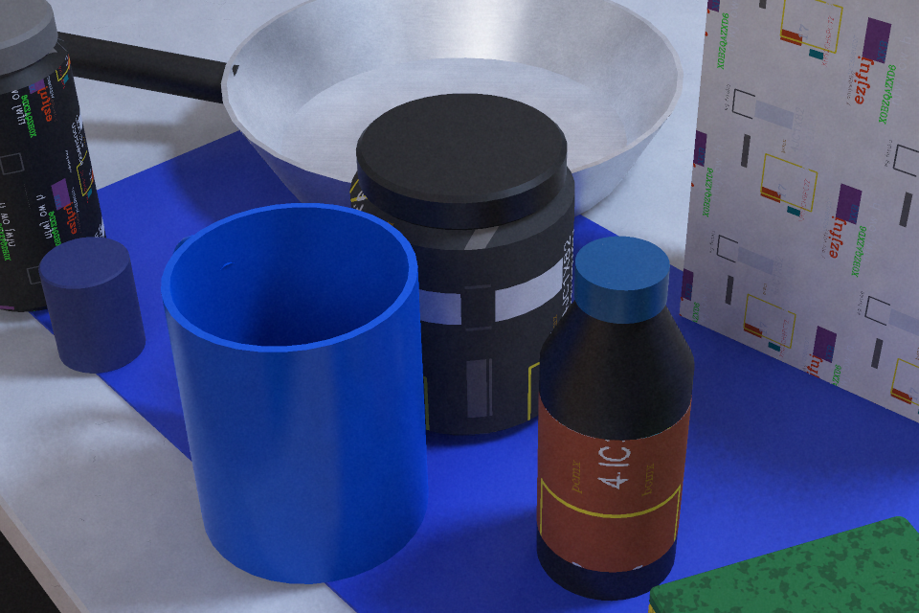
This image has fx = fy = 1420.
distance from the jar at pixel (476, 245) to the mug at pixel (304, 415) ... 10 cm
measured depth of the mug at pixel (304, 415) ... 47 cm
the cylinder at pixel (93, 304)/the pan at pixel (413, 54) farther from lens ... The pan
